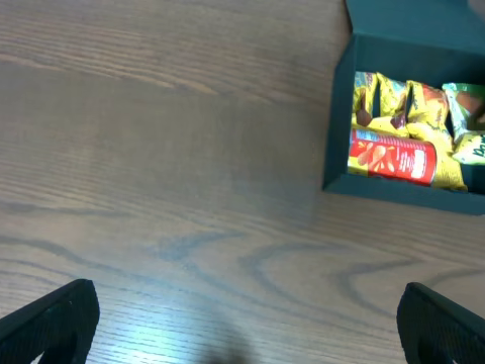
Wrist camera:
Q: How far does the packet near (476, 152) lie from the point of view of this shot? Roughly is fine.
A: about 38 cm
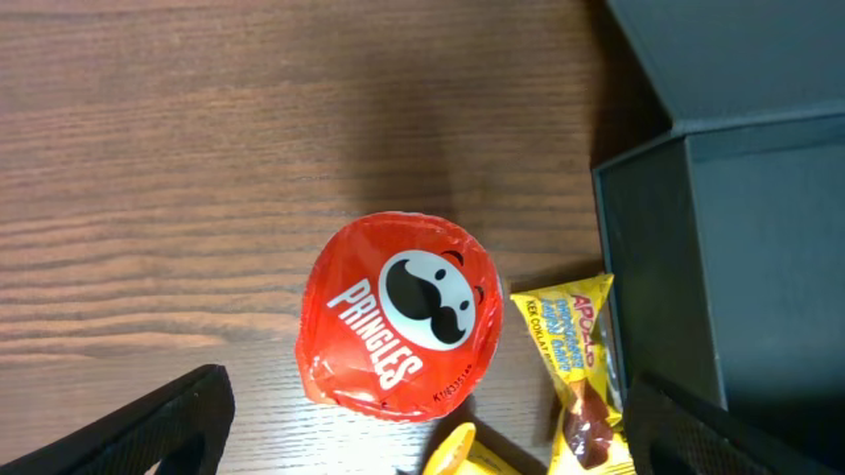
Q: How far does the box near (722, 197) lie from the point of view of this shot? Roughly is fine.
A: about 24 cm
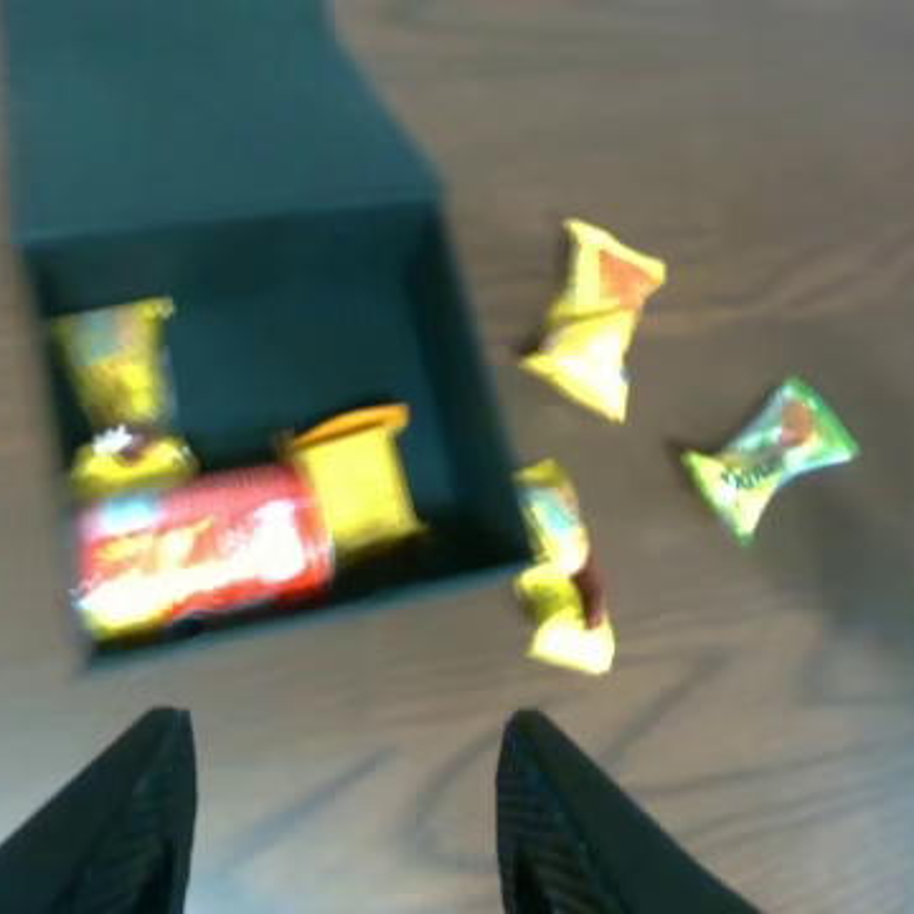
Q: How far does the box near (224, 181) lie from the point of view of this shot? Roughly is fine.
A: about 38 cm
